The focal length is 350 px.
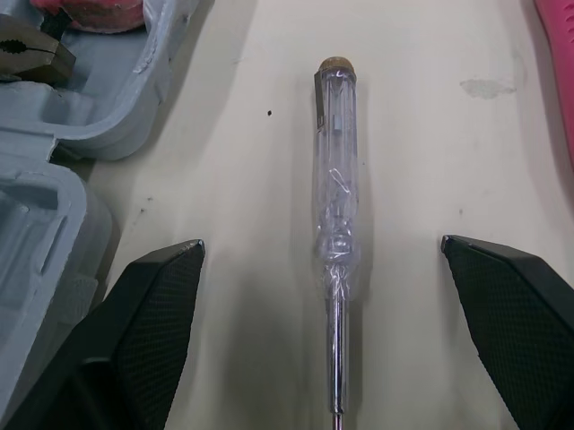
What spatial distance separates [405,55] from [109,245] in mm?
121

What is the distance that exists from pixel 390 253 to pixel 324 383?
0.040 meters

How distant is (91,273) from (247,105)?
0.074m

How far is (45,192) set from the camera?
0.101 metres

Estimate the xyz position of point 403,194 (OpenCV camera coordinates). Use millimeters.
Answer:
(36, -6, 109)

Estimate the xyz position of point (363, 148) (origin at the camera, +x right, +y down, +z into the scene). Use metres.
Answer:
(0.025, -0.022, 0.115)

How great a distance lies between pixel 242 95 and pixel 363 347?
93mm

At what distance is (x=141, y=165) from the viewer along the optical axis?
11.9cm

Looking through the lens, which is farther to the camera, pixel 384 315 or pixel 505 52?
pixel 505 52

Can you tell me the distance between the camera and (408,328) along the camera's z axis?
96mm

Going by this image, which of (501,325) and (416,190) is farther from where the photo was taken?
(416,190)

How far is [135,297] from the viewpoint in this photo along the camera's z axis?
64mm

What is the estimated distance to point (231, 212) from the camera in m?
0.111

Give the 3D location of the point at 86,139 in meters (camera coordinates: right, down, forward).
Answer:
(-0.059, -0.022, 0.102)

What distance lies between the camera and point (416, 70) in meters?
0.125

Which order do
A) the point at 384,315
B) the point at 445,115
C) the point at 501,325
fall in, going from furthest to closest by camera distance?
the point at 445,115
the point at 384,315
the point at 501,325

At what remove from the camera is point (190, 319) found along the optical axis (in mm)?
88

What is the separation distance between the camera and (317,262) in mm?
103

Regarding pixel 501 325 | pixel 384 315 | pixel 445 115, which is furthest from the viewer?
pixel 445 115

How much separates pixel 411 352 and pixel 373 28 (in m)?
0.114

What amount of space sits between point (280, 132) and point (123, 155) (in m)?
0.053

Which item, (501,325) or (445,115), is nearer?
(501,325)

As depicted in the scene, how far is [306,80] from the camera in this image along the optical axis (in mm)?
126
